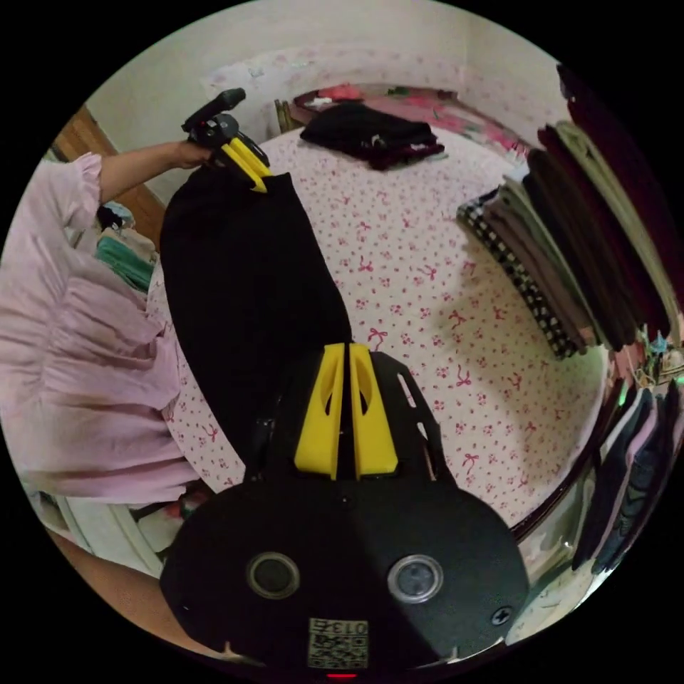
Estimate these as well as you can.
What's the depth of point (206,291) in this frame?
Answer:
That's 26.8 centimetres.
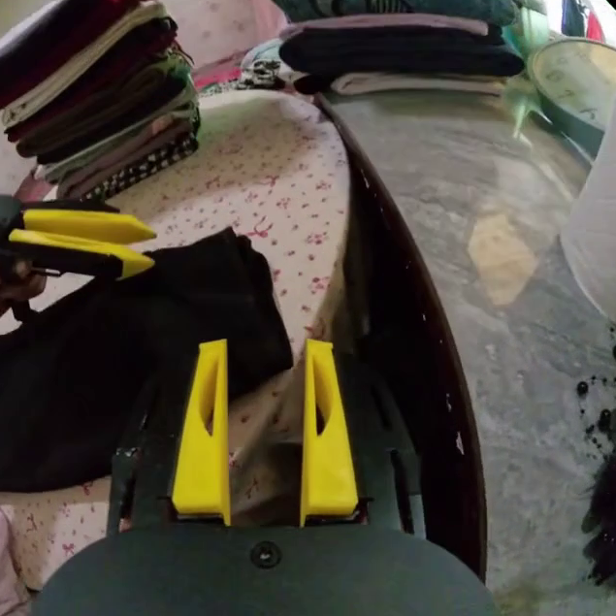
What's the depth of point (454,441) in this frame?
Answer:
That's 15.4 centimetres.
